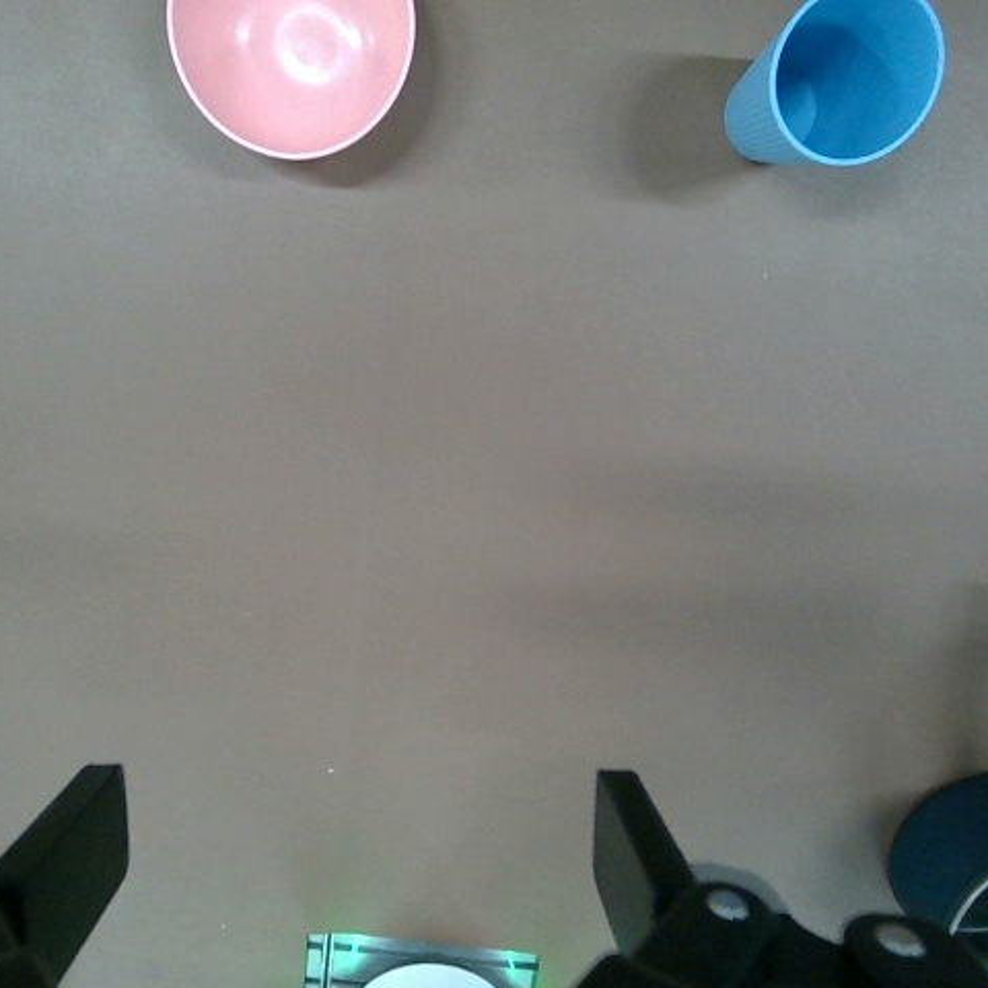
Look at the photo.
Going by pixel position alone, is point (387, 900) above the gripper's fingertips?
no
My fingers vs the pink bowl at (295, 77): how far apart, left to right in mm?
left: 61 millimeters
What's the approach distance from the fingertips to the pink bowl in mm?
343 millimeters
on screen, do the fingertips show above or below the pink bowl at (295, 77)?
below
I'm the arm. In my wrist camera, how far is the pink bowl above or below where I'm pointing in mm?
up: 273 millimeters
